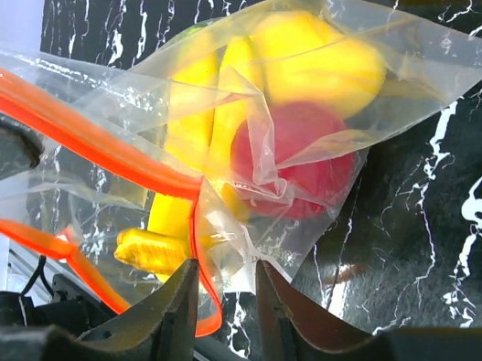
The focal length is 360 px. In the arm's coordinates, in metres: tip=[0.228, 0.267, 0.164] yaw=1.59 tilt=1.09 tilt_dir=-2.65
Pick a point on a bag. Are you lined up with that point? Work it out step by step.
Bag: at (309, 74)
Spot straight below the gripper: (362, 253)
Error right in the picture ≈ -0.005 m
Error up in the picture ≈ 0.113 m
Picture right, in the arm's axes = (cos(yaw), sin(yaw)) = (cos(1.59), sin(1.59)) = (-0.019, 1.000)
Picture up, in the arm's axes = (-sin(yaw), cos(yaw)) = (-1.000, -0.019)
Move = error right * picture right + error up * picture up = -0.005 * (-0.019, 1.000) + 0.113 * (-1.000, -0.019) = (-0.113, -0.007) m
New position = tip + move = (0.228, 0.267) + (-0.113, -0.007) = (0.115, 0.260) m
Distance to move = sqrt((-0.113)^2 + (-0.007)^2) = 0.113 m
Lined up (within 0.02 m)? 0.113 >= 0.02, so no
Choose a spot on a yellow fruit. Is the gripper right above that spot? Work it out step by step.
Yellow fruit: at (339, 76)
Spot straight below the gripper: (362, 253)
Error right in the picture ≈ 0.009 m, after correcting for the viewing angle (in raw pixels, the point is left of the landing spot)
Error up in the picture ≈ 0.112 m
Picture right, in the arm's axes = (cos(yaw), sin(yaw)) = (cos(1.59), sin(1.59)) = (-0.019, 1.000)
Picture up, in the arm's axes = (-sin(yaw), cos(yaw)) = (-1.000, -0.019)
Move = error right * picture right + error up * picture up = 0.009 * (-0.019, 1.000) + 0.112 * (-1.000, -0.019) = (-0.112, 0.007) m
New position = tip + move = (0.228, 0.267) + (-0.112, 0.007) = (0.116, 0.274) m
Distance to move = sqrt((-0.112)^2 + 0.007^2) = 0.112 m
Lined up (within 0.02 m)? 0.112 >= 0.02, so no
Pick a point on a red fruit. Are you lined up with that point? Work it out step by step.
Red fruit: at (301, 122)
Spot straight below the gripper: (362, 253)
Error right in the picture ≈ -0.008 m
Error up in the picture ≈ 0.082 m
Picture right, in the arm's axes = (cos(yaw), sin(yaw)) = (cos(1.59), sin(1.59)) = (-0.019, 1.000)
Picture up, in the arm's axes = (-sin(yaw), cos(yaw)) = (-1.000, -0.019)
Move = error right * picture right + error up * picture up = -0.008 * (-0.019, 1.000) + 0.082 * (-1.000, -0.019) = (-0.082, -0.010) m
New position = tip + move = (0.228, 0.267) + (-0.082, -0.010) = (0.146, 0.257) m
Distance to move = sqrt((-0.082)^2 + (-0.010)^2) = 0.083 m
Lined up (within 0.02 m)? 0.083 >= 0.02, so no
